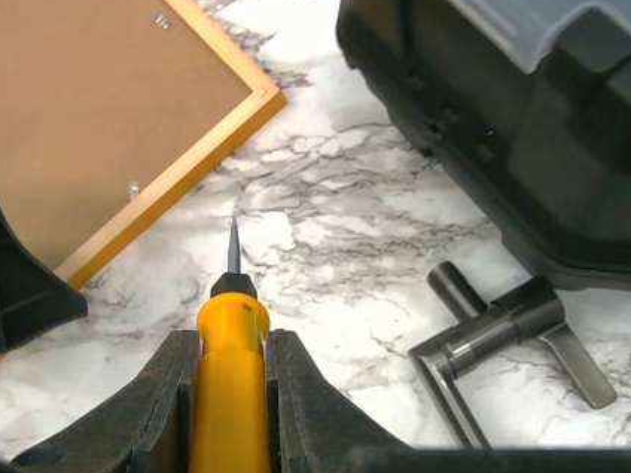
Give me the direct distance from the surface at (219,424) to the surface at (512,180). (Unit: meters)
The distance is about 0.195 meters.
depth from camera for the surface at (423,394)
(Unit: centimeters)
The depth is 36.0 centimeters.
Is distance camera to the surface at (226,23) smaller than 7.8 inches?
No
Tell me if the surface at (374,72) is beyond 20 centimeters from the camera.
Yes
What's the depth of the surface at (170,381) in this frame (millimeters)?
Roughly 103 millimeters from the viewpoint.
